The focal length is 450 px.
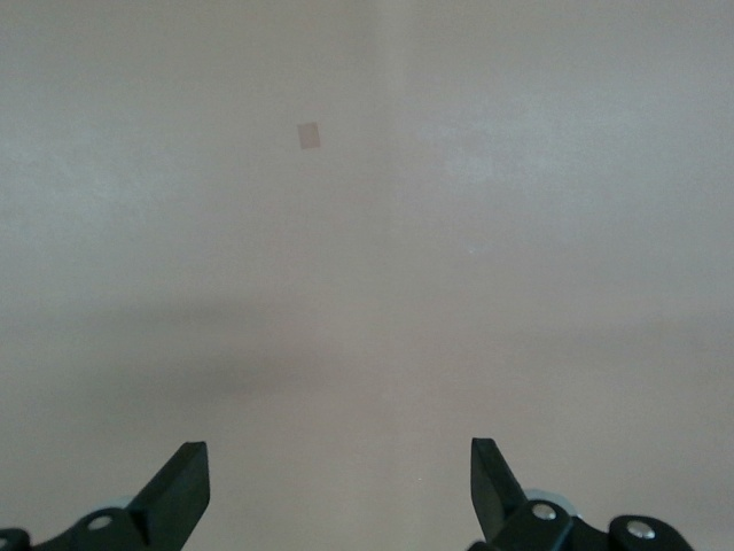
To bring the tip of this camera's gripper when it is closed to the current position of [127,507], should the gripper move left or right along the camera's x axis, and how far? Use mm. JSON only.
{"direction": "left", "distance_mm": 54}

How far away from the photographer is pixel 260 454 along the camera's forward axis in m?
0.596

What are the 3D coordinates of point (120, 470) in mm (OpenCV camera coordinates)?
(-336, 255, 594)

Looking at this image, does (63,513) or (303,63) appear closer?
(303,63)

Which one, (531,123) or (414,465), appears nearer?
(531,123)

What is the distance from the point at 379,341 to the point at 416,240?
13.9cm

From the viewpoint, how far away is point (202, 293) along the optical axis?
0.561 m

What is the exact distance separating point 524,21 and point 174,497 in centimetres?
59.1

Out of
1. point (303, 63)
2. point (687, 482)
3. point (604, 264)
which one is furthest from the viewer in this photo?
point (687, 482)

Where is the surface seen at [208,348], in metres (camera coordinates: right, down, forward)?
(-0.210, 0.088, 0.572)

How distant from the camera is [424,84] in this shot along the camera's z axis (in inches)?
20.87

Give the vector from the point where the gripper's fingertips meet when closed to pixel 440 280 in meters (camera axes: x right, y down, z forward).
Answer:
(0.100, -0.062, 0.403)

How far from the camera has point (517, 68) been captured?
1.739 feet

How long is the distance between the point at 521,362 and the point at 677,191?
0.292 meters

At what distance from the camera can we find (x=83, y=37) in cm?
51.1

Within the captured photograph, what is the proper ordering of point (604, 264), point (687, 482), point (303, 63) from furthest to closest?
point (687, 482)
point (604, 264)
point (303, 63)

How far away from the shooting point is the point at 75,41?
511 millimetres

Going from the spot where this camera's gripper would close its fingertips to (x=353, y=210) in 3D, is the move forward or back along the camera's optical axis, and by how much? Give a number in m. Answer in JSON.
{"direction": "forward", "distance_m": 0.386}

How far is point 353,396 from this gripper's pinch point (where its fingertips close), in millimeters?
433

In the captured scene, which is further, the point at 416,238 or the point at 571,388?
the point at 571,388

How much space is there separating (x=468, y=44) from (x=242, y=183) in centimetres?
31.7

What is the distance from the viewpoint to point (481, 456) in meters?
0.136

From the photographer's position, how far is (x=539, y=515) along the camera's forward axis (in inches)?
4.21

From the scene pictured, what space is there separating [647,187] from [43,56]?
0.745 metres

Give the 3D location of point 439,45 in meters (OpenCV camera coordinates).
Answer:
(0.082, -0.278, 0.523)

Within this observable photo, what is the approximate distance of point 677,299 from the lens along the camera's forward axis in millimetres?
579

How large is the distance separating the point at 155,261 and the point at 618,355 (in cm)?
61.4
